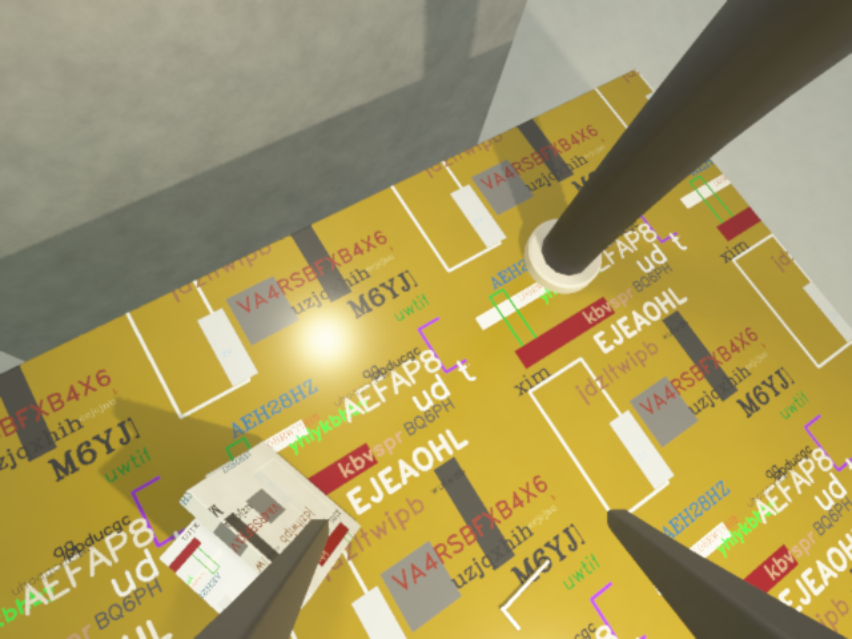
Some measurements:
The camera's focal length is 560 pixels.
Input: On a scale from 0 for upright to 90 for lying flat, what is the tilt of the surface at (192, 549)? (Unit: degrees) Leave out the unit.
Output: 90
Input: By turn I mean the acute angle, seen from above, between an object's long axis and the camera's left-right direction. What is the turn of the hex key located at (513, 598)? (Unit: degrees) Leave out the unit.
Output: 41
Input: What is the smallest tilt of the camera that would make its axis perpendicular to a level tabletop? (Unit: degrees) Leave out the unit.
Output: 20
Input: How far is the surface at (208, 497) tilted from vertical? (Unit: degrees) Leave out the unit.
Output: 33
